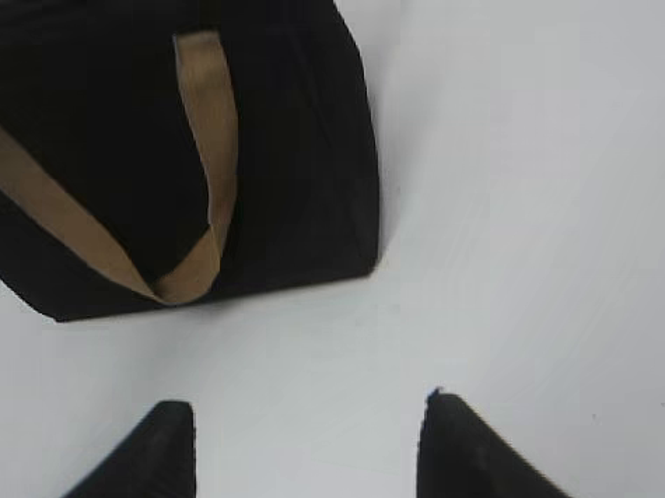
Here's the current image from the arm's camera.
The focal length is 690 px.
### Report fingertip-to-bag at pixel (144, 126) range.
[A] 18.0 centimetres [B] 28.4 centimetres
[B] 28.4 centimetres

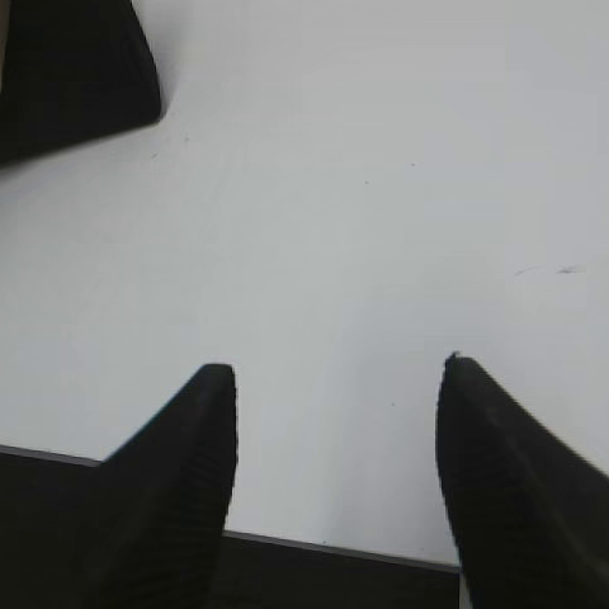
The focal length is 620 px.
### Report fingertip-to-bag at pixel (52, 78) range.
[A] 95.7 centimetres [B] 60.4 centimetres [C] 38.1 centimetres [D] 24.1 centimetres
[C] 38.1 centimetres

